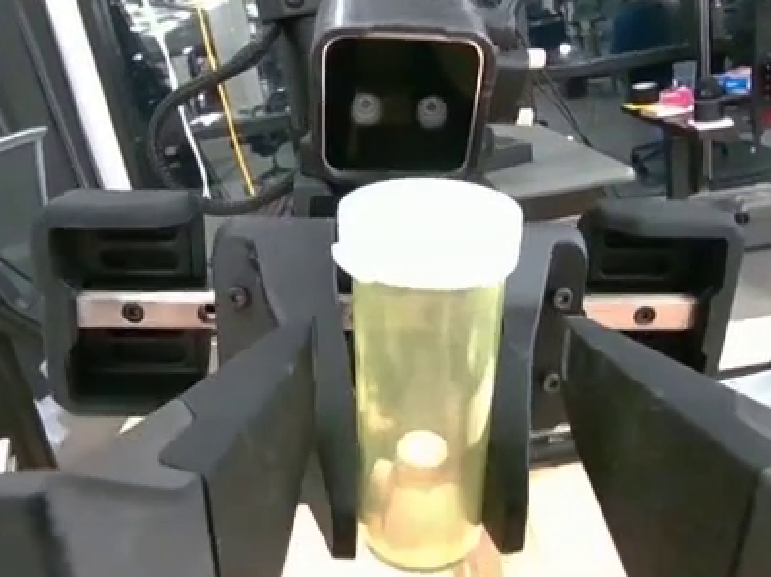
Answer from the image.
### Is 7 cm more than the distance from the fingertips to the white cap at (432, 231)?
yes

